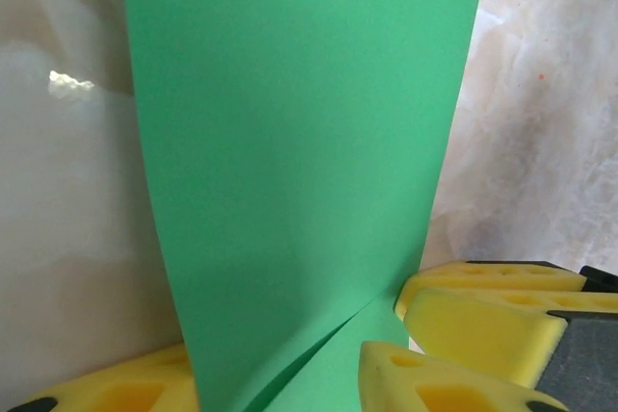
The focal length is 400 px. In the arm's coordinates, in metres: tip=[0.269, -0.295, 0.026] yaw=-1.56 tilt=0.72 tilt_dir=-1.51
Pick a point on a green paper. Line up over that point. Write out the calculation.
Green paper: at (298, 86)
Going straight down, the gripper lands at: (279, 349)
Offset right in the picture: about 0.010 m
Offset up in the picture: about 0.059 m
Picture right, in the arm's axes = (cos(yaw), sin(yaw)) = (cos(-1.56), sin(-1.56)) = (0.011, -1.000)
Picture up, in the arm's axes = (-sin(yaw), cos(yaw)) = (1.000, 0.011)
Move = offset right * picture right + offset up * picture up = 0.010 * (0.011, -1.000) + 0.059 * (1.000, 0.011) = (0.059, -0.009) m
New position = tip + move = (0.269, -0.295) + (0.059, -0.009) = (0.328, -0.304) m
Length of the move = sqrt(0.059^2 + (-0.009)^2) = 0.060 m
Lined up already (within 0.02 m)? 0.060 >= 0.02, so no
